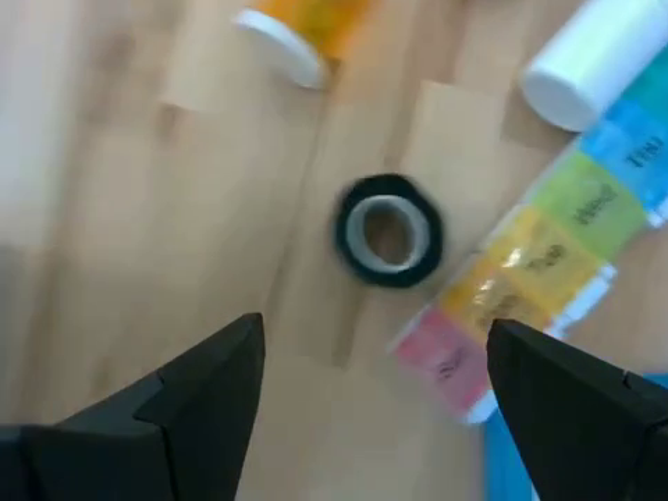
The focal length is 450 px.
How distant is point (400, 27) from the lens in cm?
26.2

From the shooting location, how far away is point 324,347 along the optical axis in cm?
25.3

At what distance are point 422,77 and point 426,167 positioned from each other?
0.174ft

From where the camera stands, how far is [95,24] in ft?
0.863

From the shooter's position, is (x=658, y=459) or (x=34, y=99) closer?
(x=658, y=459)

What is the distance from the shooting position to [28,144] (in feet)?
0.832

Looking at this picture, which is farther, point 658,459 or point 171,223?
point 171,223

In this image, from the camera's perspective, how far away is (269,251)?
25.6 cm

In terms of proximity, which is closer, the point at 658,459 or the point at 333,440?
the point at 658,459

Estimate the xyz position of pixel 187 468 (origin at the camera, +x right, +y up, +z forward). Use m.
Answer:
(-0.021, -0.031, 0.063)

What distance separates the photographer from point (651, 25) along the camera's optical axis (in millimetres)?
207

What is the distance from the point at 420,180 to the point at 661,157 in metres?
0.115

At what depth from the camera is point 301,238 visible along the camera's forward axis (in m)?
0.256

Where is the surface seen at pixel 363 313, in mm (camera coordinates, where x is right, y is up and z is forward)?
(17, -36, 254)

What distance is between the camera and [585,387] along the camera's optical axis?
0.070 meters

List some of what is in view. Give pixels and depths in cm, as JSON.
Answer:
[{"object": "rainbow pill organizer", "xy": [569, 221], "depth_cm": 21.9}, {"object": "orange bottle", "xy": [302, 28], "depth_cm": 21.5}, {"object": "white bottle", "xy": [596, 56], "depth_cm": 21.0}, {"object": "small black tape roll", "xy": [390, 228], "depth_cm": 24.8}]

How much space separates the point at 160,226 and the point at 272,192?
6.7 centimetres

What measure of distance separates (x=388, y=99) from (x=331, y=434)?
19.3 centimetres
